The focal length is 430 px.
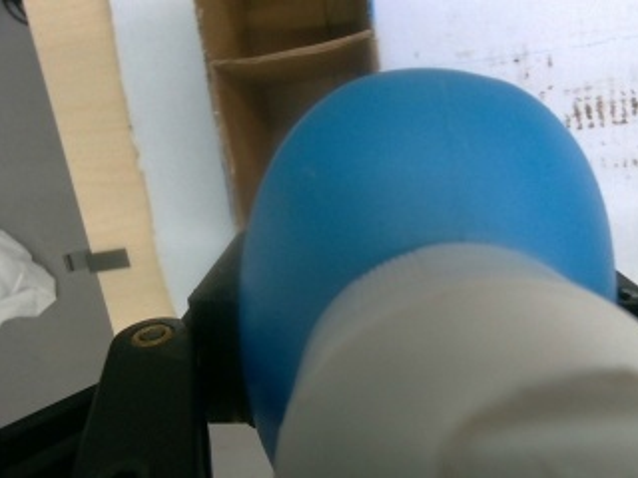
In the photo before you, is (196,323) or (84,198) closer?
(196,323)

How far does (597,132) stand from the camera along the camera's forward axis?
0.40m

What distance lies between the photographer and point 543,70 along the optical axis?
1.280 ft

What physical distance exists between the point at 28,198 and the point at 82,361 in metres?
0.46

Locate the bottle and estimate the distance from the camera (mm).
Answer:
[421, 210], 79 mm

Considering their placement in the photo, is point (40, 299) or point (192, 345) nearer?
point (192, 345)

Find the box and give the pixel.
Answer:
[282, 82]

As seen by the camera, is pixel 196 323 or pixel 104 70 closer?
pixel 196 323

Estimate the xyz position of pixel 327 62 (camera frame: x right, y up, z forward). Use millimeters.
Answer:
(7, 122, 300)

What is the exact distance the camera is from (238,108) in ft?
0.99

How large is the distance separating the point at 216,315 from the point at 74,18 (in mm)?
457

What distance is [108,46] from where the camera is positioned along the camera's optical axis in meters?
0.43

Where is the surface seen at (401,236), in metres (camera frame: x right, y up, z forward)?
(0.015, 0.001, 0.078)

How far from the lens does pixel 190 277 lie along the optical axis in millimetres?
467

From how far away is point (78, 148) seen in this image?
1.508ft

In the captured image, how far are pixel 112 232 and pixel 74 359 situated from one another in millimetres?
946

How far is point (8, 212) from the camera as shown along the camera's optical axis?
116.6 cm

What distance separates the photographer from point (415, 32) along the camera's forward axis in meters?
0.39

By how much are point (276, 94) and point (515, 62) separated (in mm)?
226
